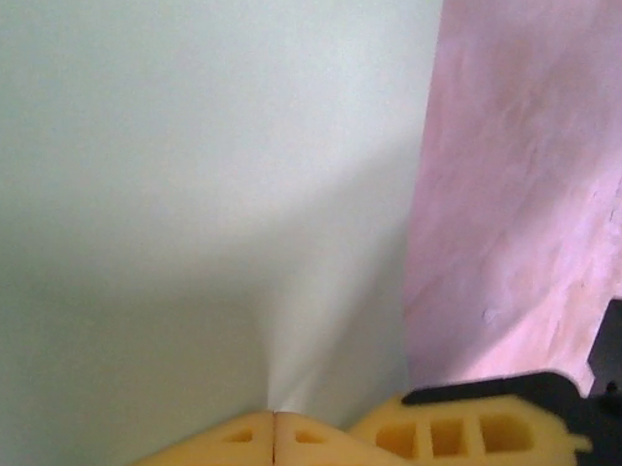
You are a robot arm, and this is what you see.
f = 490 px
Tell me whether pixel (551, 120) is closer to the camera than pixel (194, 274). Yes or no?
No

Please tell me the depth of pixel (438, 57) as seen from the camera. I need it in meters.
0.120 meters

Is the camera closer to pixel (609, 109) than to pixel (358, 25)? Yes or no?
No

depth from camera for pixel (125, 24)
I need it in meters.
0.067 meters

